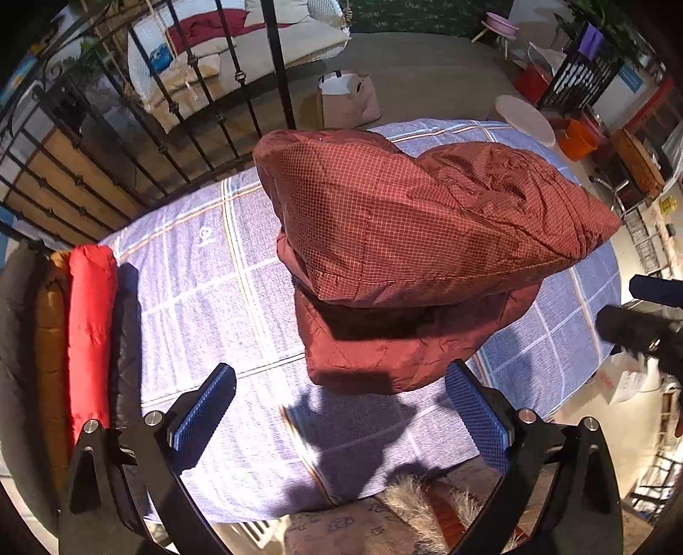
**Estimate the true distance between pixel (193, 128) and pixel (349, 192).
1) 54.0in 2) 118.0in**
1

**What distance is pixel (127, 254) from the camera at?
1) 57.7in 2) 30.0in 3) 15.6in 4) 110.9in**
3

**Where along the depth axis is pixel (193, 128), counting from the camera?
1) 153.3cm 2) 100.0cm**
2

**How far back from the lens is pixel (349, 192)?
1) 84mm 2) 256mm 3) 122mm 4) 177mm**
3

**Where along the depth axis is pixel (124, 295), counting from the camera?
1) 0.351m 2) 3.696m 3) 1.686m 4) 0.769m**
1

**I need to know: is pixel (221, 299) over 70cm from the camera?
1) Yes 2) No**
2

